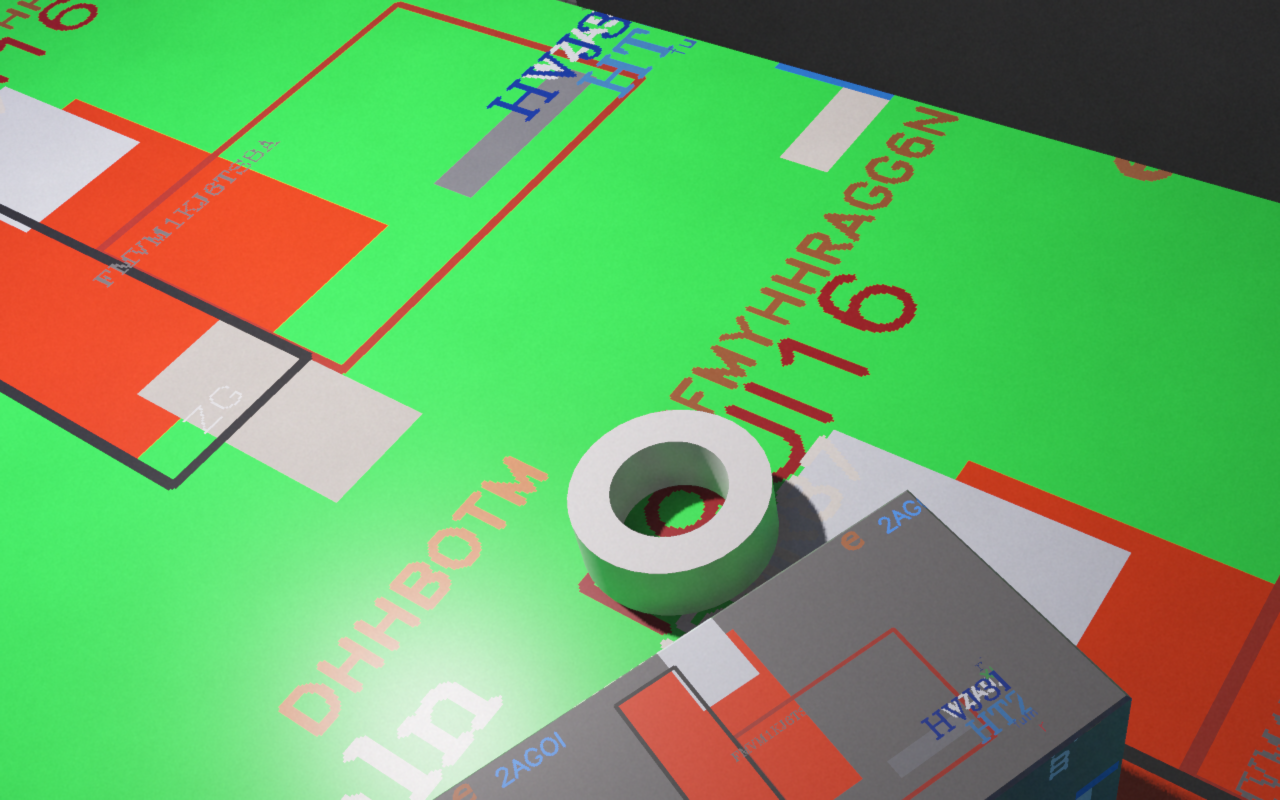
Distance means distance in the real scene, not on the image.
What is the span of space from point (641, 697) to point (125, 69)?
42.5 cm

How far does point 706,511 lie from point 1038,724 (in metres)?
0.147

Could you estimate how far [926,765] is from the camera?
0.896 ft

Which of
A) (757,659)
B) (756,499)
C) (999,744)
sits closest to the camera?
(999,744)

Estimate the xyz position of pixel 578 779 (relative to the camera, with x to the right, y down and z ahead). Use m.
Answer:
(-0.012, 0.072, 0.283)

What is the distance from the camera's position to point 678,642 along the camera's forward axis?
0.299m

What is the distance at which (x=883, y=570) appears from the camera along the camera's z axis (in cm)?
30.3

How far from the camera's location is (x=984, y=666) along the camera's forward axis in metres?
0.285

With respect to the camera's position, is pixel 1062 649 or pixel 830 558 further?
pixel 830 558

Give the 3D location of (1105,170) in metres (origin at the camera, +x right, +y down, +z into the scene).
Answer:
(0.148, -0.073, 0.473)

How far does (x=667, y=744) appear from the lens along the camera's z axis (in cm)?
28.5

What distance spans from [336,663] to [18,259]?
233 mm

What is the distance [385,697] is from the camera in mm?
385

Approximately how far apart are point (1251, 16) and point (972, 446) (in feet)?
1.584

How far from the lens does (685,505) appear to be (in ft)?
1.348

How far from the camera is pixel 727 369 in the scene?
44.2cm

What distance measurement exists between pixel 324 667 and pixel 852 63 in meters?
0.682

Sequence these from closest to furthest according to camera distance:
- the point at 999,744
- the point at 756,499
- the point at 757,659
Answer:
1. the point at 999,744
2. the point at 757,659
3. the point at 756,499

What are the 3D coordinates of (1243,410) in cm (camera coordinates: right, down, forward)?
(16.3, 0.3, 40.2)

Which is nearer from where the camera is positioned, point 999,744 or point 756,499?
point 999,744

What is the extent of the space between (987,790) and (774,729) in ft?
0.133

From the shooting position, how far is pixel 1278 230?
1.455 feet
